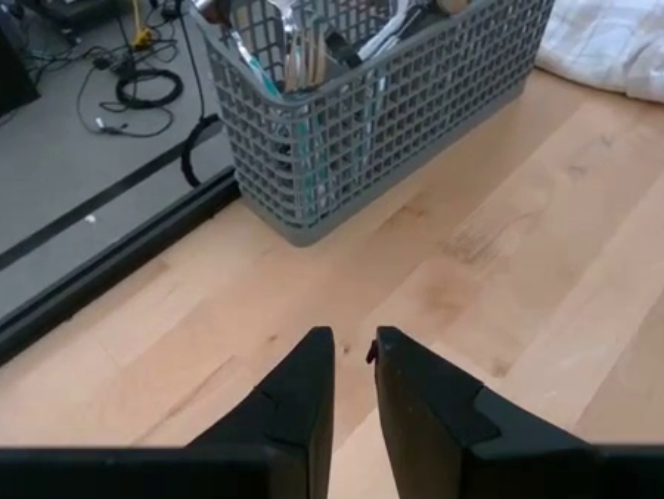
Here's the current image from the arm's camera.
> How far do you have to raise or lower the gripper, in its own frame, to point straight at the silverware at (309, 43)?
up 8.2 cm
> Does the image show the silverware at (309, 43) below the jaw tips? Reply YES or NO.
NO
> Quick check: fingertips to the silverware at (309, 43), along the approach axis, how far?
17.9 cm
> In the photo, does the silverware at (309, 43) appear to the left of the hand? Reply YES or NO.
YES
